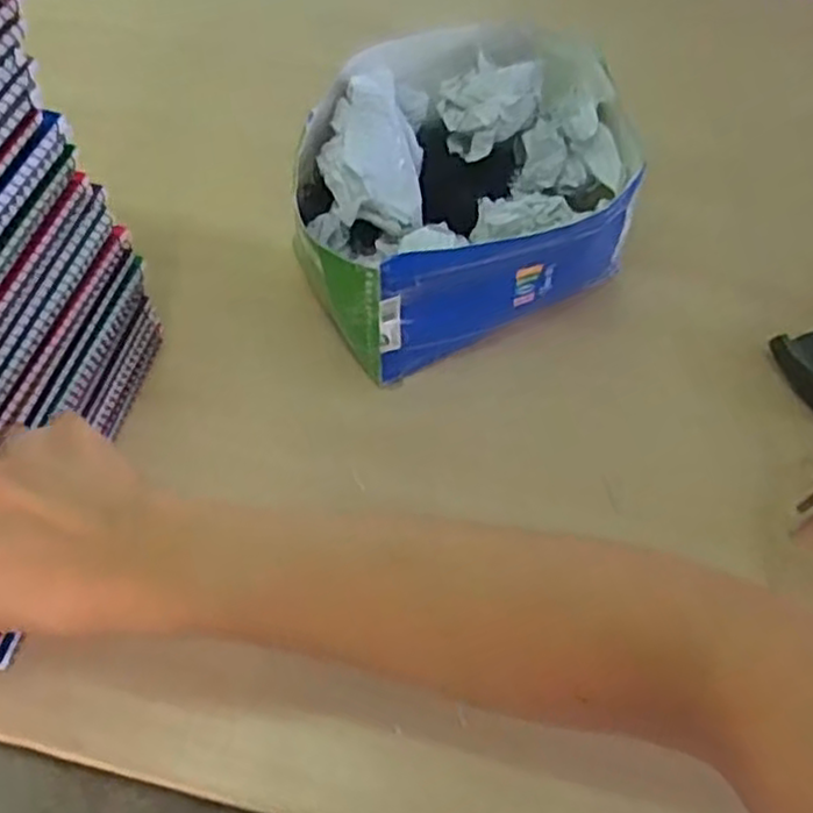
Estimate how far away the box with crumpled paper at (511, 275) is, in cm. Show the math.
Endpoints: (296, 257), (615, 100)
Actual size ≈ 26.8 cm
Size in the image = √((615 - 296)² + (257 - 100)²) = 356 px
Focal length ≈ 820 px
Depth = focal length × actual size / size in the image = 820 × 26.8 / 356 = 61.7 cm
